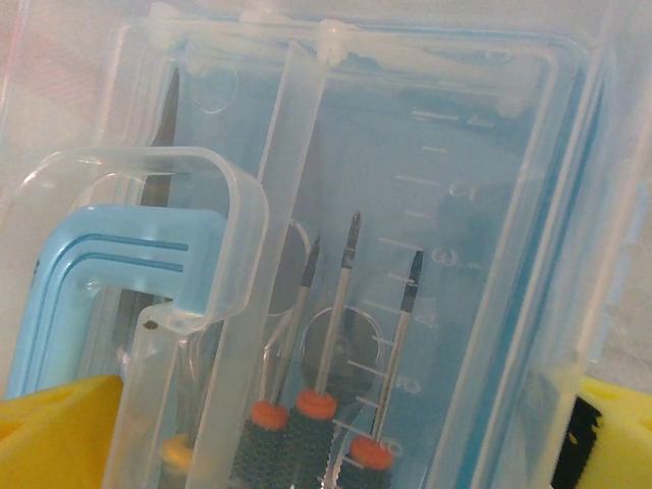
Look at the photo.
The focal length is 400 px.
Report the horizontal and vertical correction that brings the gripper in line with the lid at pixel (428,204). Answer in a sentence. I'd say 0.047m to the right and 0.008m up.
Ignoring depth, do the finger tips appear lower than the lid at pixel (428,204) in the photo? Yes.
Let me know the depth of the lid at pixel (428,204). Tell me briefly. Estimated at 0.185m.
